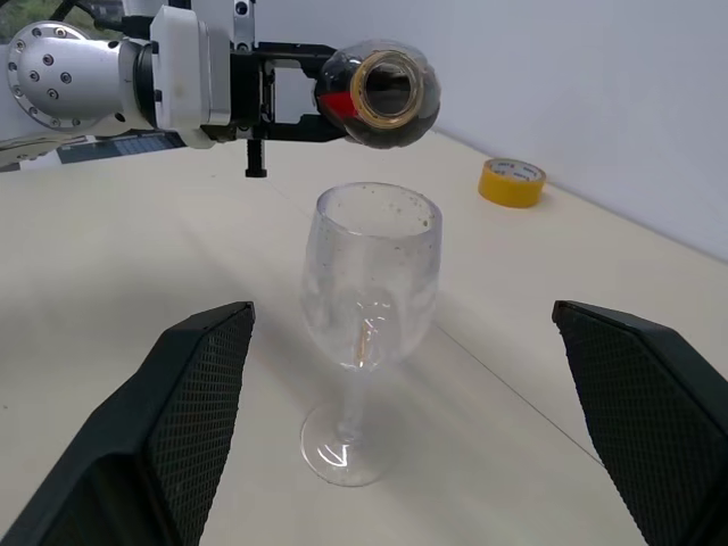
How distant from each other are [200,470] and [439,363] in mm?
316

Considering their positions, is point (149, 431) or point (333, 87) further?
point (333, 87)

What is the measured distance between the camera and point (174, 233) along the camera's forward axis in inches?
19.24

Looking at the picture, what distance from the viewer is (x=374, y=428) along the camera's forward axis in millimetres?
313

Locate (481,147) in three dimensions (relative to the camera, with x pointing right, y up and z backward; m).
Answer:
(0.212, 0.213, -0.764)

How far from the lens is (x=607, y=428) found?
82 mm

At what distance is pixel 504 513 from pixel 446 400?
0.284 feet

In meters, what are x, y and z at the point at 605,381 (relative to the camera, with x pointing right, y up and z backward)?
(0.046, -0.020, -0.082)

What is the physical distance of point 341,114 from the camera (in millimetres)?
222

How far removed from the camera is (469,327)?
408mm

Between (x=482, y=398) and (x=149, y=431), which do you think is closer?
(x=149, y=431)

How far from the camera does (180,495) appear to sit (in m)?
0.064

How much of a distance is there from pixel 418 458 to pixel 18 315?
0.345 m

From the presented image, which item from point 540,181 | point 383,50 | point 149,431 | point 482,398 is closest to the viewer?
point 149,431

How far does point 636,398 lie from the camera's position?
73 mm

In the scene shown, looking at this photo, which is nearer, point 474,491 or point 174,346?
point 174,346

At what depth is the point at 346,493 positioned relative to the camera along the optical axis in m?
0.276

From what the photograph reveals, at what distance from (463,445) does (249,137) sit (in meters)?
0.247

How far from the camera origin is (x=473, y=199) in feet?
2.044

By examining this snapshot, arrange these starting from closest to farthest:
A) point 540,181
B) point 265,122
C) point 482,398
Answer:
point 265,122 < point 482,398 < point 540,181

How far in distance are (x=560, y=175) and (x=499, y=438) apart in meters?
0.493

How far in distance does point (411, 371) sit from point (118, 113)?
0.884 feet

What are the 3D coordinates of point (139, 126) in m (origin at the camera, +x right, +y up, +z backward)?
(-0.129, 0.086, -0.263)
